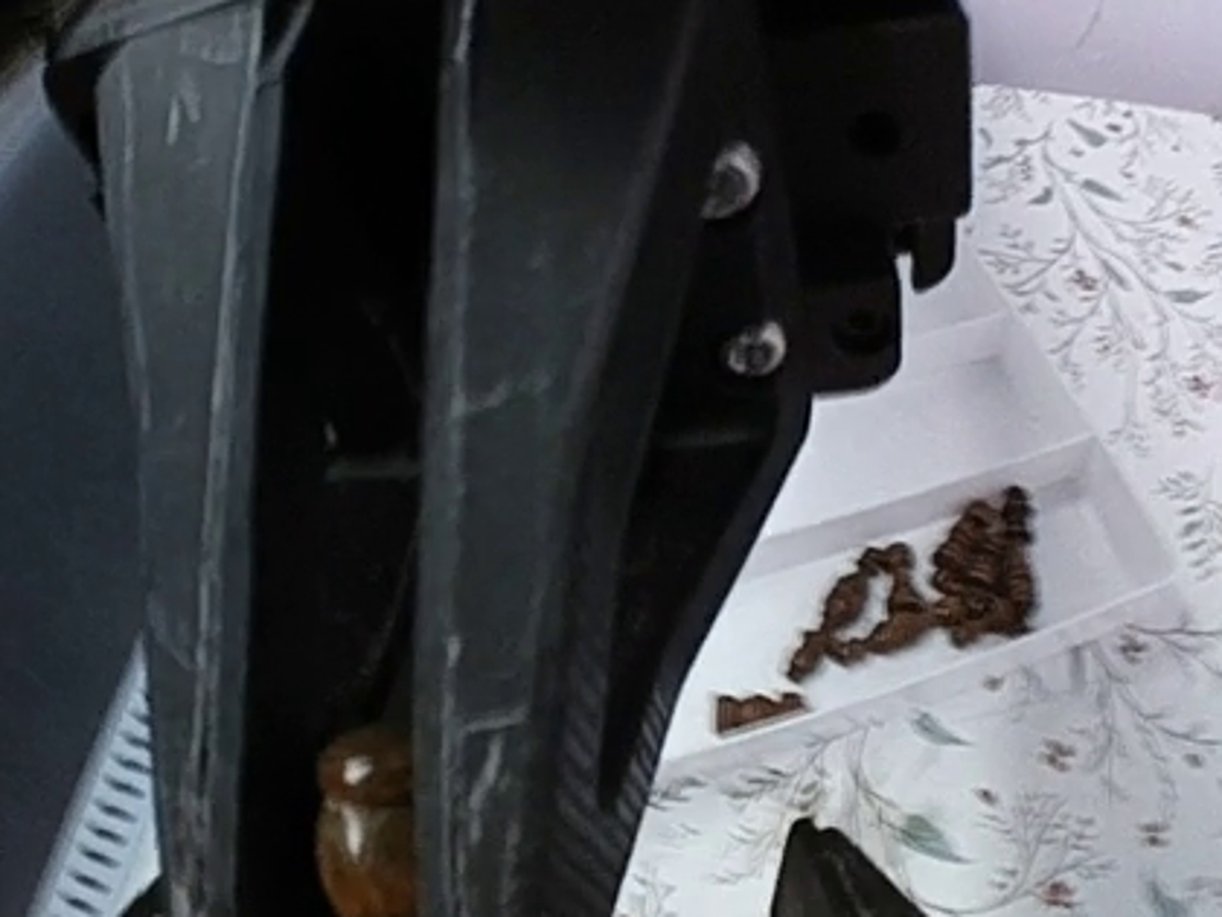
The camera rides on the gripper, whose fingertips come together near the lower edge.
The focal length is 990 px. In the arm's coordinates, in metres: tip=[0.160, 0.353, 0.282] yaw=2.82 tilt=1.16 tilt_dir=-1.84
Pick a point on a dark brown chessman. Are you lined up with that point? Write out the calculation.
Dark brown chessman: at (365, 836)
Spot straight below the gripper: (512, 884)
Gap right in the picture ≈ -0.004 m
Gap up in the picture ≈ -0.006 m, ignoring height (the point only appears above the landing spot because of the viewpoint)
Picture right, in the arm's axes = (cos(yaw), sin(yaw)) = (cos(2.82), sin(2.82)) = (-0.949, 0.316)
Picture up, in the arm's axes = (-sin(yaw), cos(yaw)) = (-0.316, -0.949)
Move = gap right × picture right + gap up × picture up = -0.004 × (-0.949, 0.316) + (-0.006) × (-0.316, -0.949) = (0.006, 0.004) m
Target = tip + move = (0.160, 0.353) + (0.006, 0.004) = (0.166, 0.357) m
Length of the move = √(0.006² + 0.004²) = 0.007 m
Lined up (within 0.02 m)? 0.007 < 0.02, so yes
